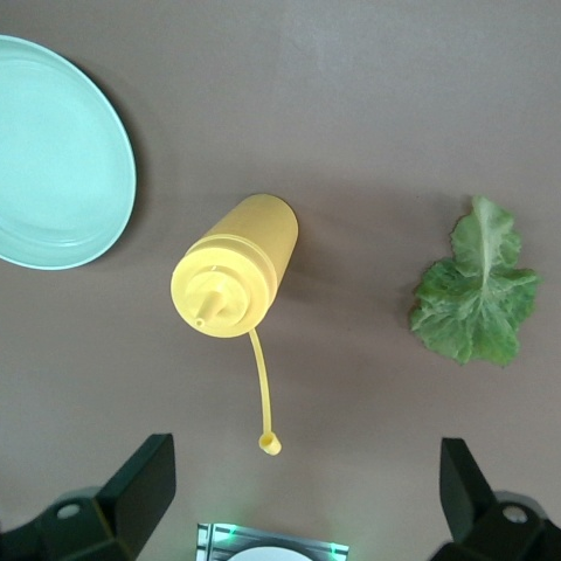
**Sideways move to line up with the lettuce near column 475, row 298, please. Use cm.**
13.9 centimeters right

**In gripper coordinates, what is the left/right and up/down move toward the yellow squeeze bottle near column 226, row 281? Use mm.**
56 millimeters left / 48 millimeters up

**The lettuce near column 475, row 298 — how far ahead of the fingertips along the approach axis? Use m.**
0.264 meters

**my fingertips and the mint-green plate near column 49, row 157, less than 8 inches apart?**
No

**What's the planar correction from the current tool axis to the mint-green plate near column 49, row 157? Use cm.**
25.4 centimeters left / 14.5 centimeters up

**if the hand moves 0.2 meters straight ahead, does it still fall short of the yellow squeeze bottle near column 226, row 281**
No

